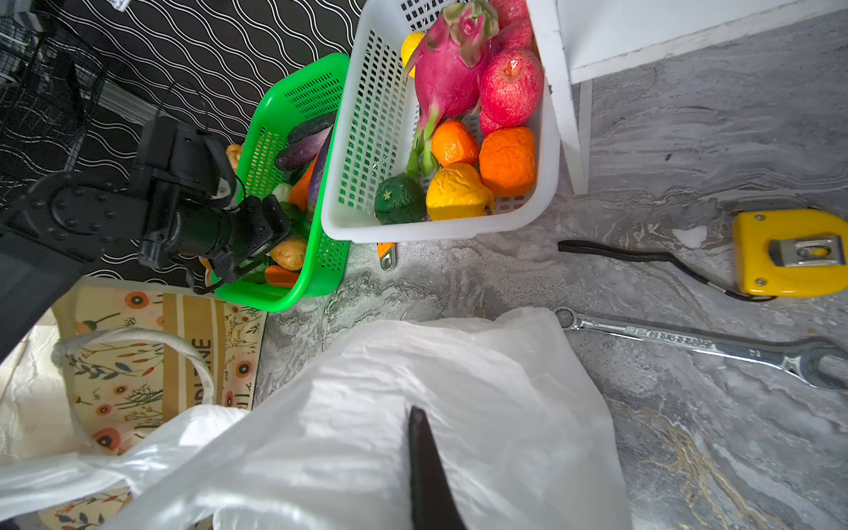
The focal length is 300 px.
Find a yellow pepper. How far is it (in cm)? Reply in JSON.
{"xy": [460, 197], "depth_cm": 29.2}
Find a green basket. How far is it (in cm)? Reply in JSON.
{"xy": [304, 96], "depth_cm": 53.9}
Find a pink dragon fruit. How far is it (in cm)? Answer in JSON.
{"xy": [448, 59], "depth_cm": 28.8}
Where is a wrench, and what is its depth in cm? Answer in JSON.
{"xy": [743, 350], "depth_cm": 21.7}
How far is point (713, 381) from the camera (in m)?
0.222
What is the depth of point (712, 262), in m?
0.237
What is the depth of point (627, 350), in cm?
25.4
